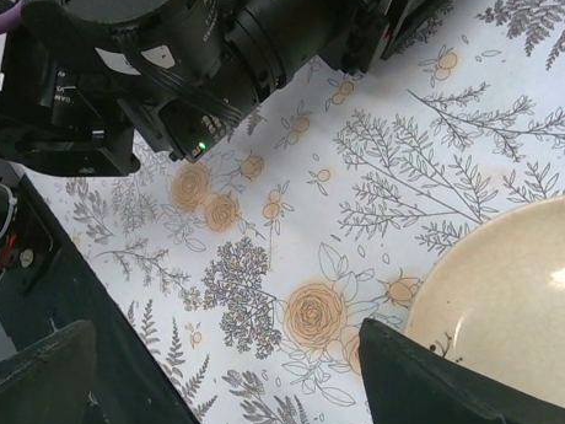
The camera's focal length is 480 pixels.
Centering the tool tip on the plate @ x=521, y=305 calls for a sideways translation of 14 centimeters to the right.
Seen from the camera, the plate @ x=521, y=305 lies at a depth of 23 centimeters.
